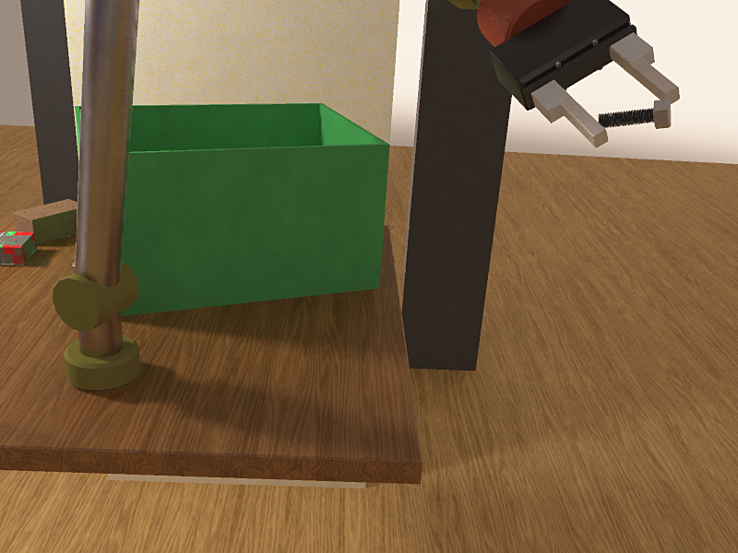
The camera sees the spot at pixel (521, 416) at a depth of 2.42 metres.
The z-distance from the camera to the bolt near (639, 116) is 0.56 metres.
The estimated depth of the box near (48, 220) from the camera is 1.22 metres.
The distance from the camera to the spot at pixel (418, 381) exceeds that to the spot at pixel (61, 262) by 1.42 metres.
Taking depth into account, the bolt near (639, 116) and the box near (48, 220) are 0.97 metres apart.
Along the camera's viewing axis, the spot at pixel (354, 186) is 1.06 metres out.
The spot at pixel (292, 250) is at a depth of 1.06 metres.
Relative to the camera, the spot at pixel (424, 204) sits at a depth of 2.41 metres.
